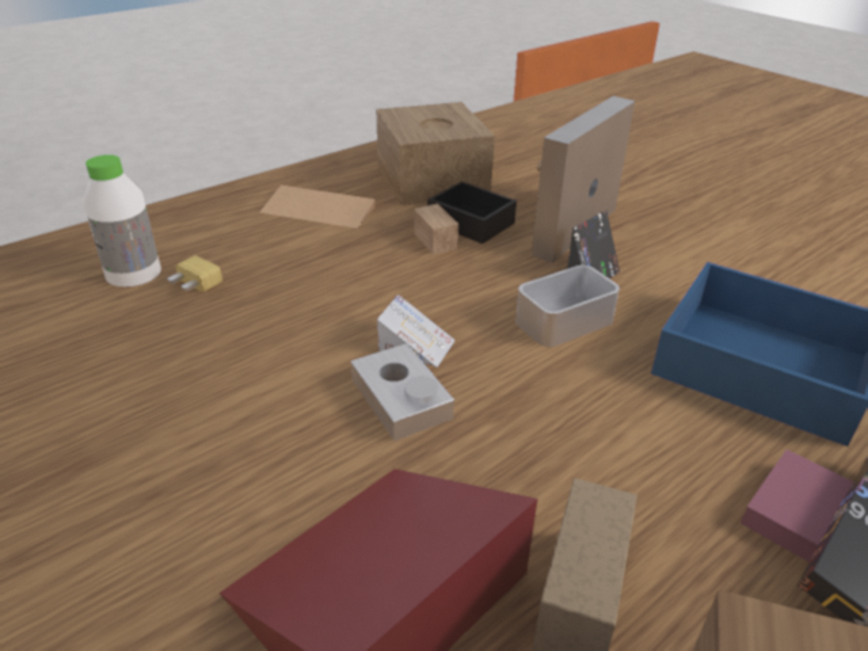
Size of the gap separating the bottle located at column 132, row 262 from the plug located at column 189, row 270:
2.5 centimeters
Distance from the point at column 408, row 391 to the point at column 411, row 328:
9.1 centimeters
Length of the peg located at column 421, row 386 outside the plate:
0.7 centimeters
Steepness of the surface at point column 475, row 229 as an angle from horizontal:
90 deg
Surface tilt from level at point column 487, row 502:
30 deg
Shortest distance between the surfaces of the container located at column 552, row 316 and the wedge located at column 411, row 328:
6.3 centimeters
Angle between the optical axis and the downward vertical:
54 deg
